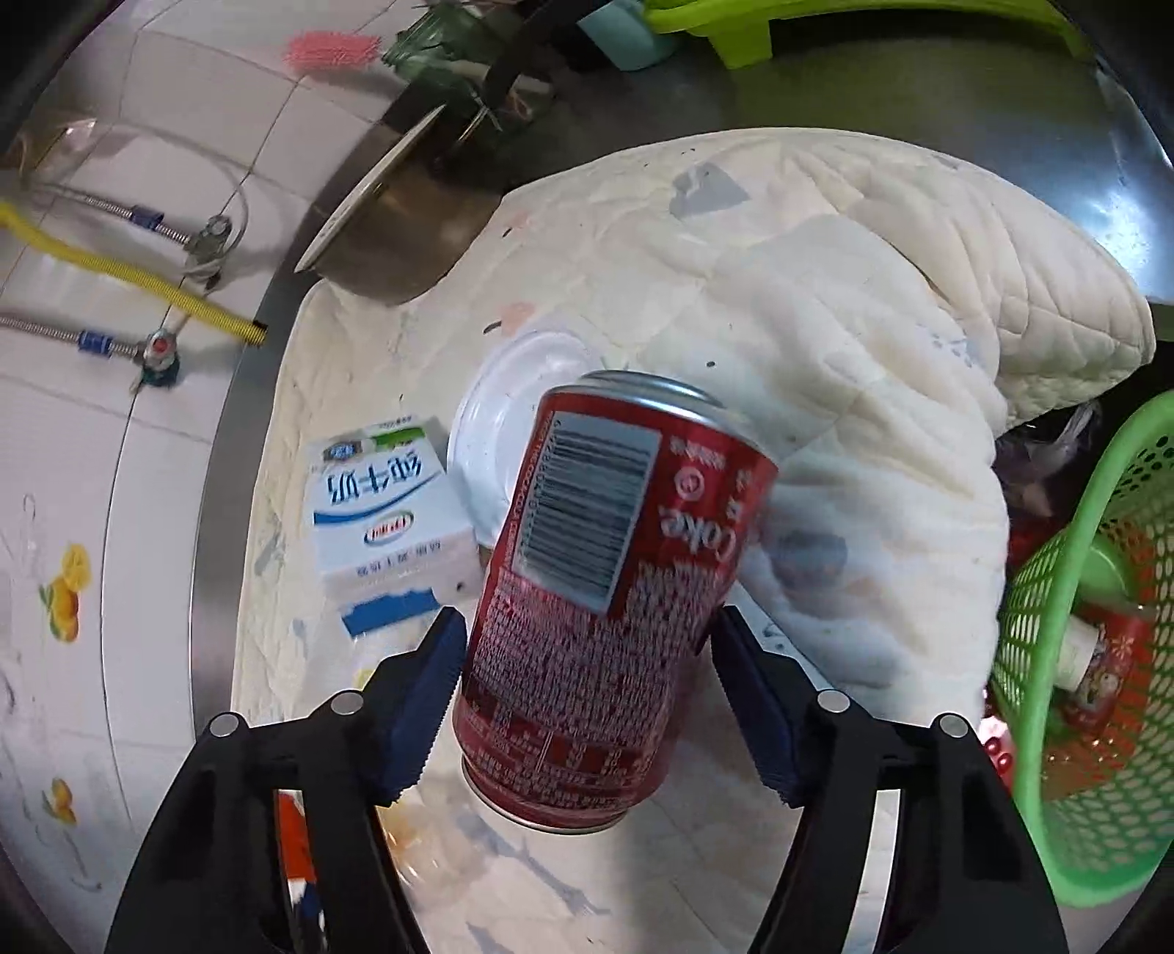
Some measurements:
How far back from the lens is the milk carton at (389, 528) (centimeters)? 16 centimeters
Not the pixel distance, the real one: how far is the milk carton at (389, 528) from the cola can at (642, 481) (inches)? 4 inches
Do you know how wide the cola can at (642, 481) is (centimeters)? 5 centimeters
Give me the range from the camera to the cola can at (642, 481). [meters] 0.09 meters
